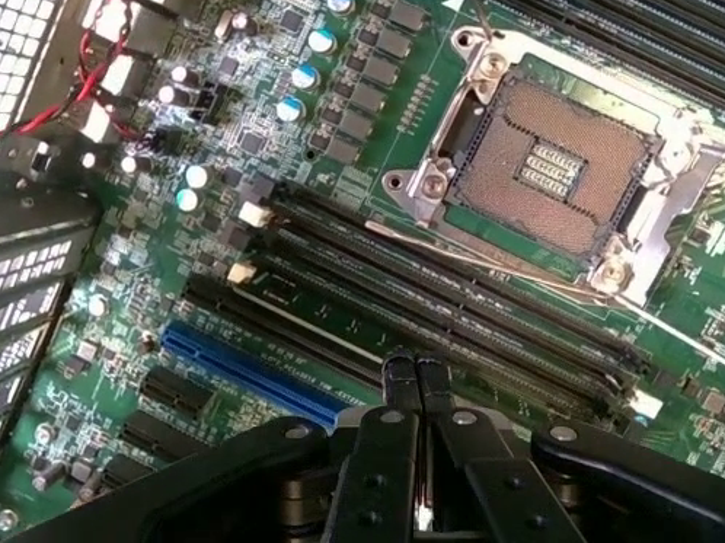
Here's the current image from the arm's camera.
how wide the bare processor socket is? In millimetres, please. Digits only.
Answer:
59
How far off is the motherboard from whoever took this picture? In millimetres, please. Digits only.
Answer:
206
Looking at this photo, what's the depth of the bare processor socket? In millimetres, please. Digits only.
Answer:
201
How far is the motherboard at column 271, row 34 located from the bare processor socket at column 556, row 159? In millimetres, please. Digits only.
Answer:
111
